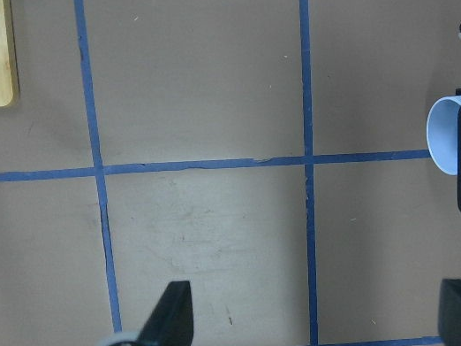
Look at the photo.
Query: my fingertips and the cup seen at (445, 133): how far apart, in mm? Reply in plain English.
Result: The Euclidean distance from the gripper fingertips to the cup seen at (445, 133) is 347 millimetres.
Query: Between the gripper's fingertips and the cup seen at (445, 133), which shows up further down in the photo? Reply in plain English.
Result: In the photo, the gripper's fingertips appear further down.
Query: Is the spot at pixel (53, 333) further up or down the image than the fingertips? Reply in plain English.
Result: In the image, the spot at pixel (53, 333) appears further down.
